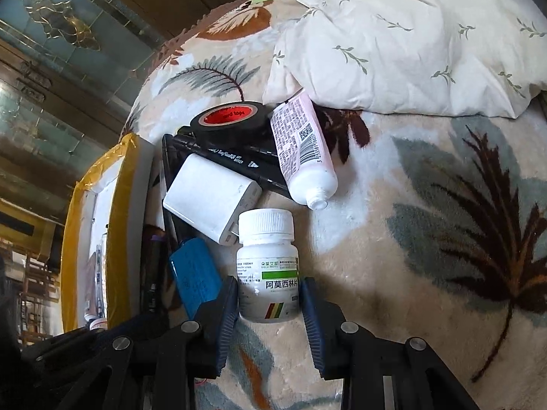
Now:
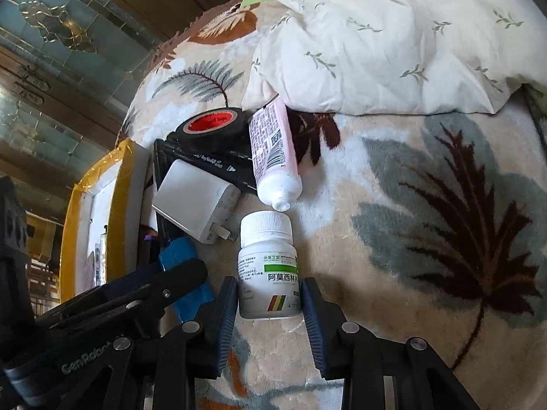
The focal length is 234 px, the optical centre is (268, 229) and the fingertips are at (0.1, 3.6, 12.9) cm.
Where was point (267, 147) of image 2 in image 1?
[295, 142]
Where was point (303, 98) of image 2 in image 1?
[331, 93]
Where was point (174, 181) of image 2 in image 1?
[187, 178]
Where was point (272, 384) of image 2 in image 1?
[298, 396]
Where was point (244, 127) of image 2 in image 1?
[265, 122]
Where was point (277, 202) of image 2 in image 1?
[313, 201]
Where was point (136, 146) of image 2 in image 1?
[141, 141]
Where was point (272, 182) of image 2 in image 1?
[308, 179]
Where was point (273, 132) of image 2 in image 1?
[302, 127]
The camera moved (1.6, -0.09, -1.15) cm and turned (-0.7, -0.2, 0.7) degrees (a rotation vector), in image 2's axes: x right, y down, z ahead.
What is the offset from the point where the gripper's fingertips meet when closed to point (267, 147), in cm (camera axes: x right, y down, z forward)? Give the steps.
Same point in image 1: (295, 142)
Lens distortion: small
Corrected for the turn = (295, 142) rotated by (0.7, 0.2, -0.7) degrees = (295, 138)
Parallax in x = 295 - 267 = 28 px
Pixels from centre = 295 - 268 = 27 px
Depth = (focal length × move right - pixels from centre × move ahead) / parallax = (234 × 1.6 - 27 × (-1.15)) / 28 = (374.4 - (-31.05)) / 28 = 405.45 / 28 = 14.5 cm
Right of the camera ≈ -0.1 cm
Down from the camera ≈ -5.3 cm
From the fingertips = (right, down, depth) - fingertips = (-0.1, -5.3, 14.5) - (0.1, 3.6, 12.9) = (-0.2, -8.9, 1.6) cm
If I closed now, would that point be between the fingertips? no
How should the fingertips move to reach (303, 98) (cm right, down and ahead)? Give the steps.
Same point in image 1: (331, 93)
Lens distortion: too large to triangulate
Depth by eye ≈ 13.7 cm
Right of the camera ≈ 2.3 cm
Down from the camera ≈ -8.7 cm
From the fingertips = (right, down, depth) - fingertips = (2.3, -8.7, 13.7) - (0.1, 3.6, 12.9) = (2.2, -12.3, 0.8) cm
If I closed now, would that point be between the fingertips? no
